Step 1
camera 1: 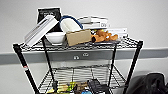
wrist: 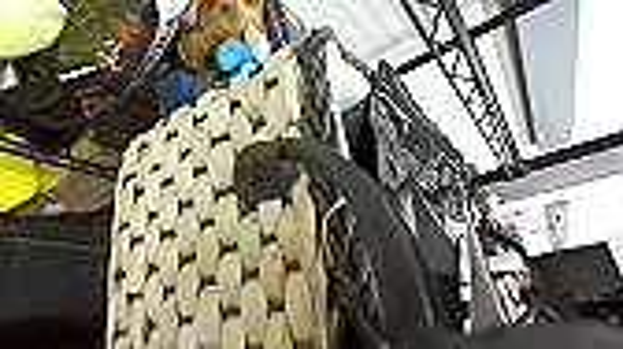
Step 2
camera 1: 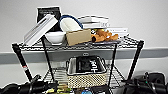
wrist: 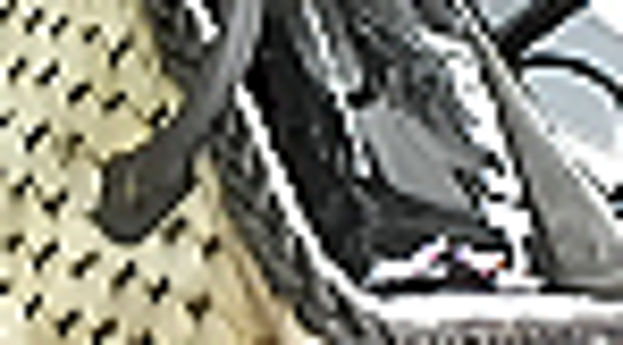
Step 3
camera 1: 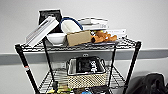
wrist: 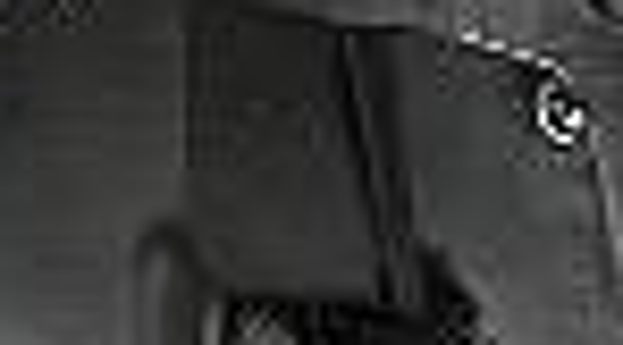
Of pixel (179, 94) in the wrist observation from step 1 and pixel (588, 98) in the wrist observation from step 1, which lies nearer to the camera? Pixel (179, 94) in the wrist observation from step 1
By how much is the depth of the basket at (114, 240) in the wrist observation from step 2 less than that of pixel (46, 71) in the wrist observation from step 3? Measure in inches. 8.5 inches
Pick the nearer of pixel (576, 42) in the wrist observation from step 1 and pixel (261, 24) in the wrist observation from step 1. Pixel (261, 24) in the wrist observation from step 1
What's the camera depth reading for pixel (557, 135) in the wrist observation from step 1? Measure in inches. 47.2 inches
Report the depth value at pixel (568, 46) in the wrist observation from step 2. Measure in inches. 32.6 inches
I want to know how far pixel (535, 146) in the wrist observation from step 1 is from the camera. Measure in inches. 50.2 inches
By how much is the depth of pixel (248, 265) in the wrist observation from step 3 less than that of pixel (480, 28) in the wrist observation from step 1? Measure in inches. 6.4 inches
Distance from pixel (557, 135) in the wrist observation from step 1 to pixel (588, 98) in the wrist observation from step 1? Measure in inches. 6.3 inches
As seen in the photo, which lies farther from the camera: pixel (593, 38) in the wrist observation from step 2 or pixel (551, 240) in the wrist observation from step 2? Pixel (593, 38) in the wrist observation from step 2
